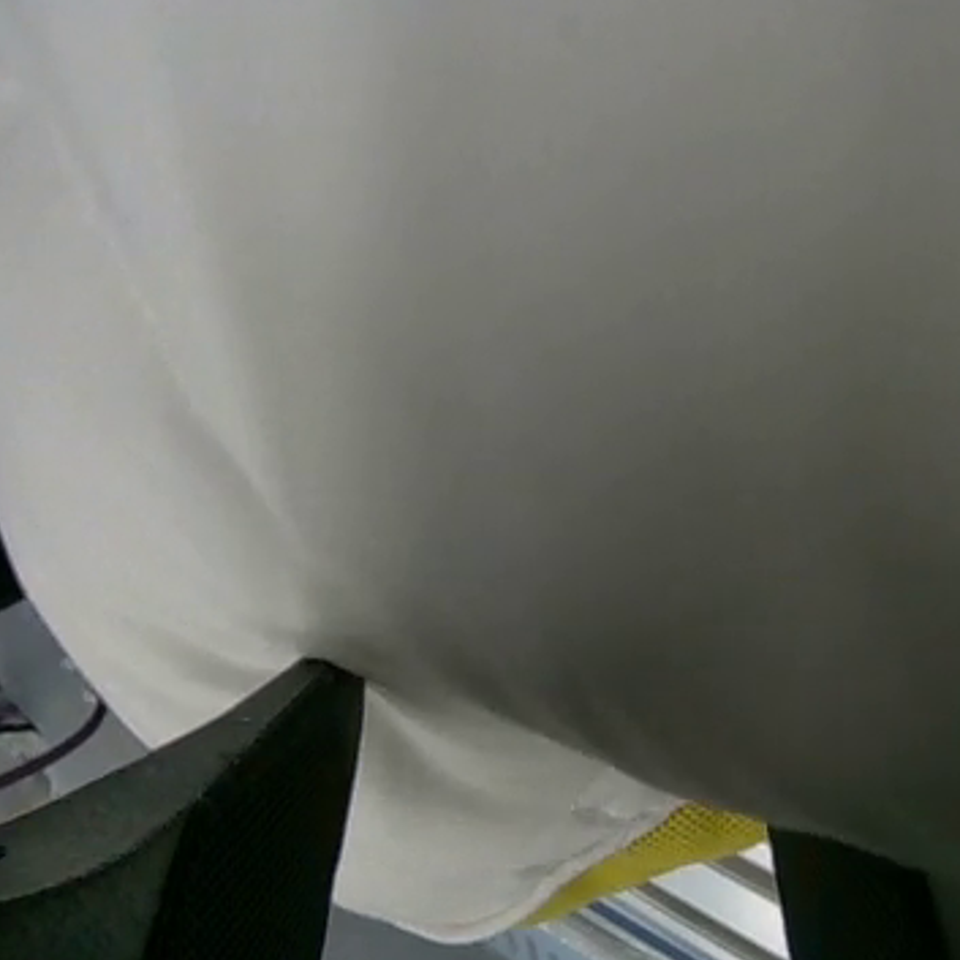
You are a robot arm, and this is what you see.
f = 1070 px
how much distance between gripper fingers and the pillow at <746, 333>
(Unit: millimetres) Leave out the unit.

76

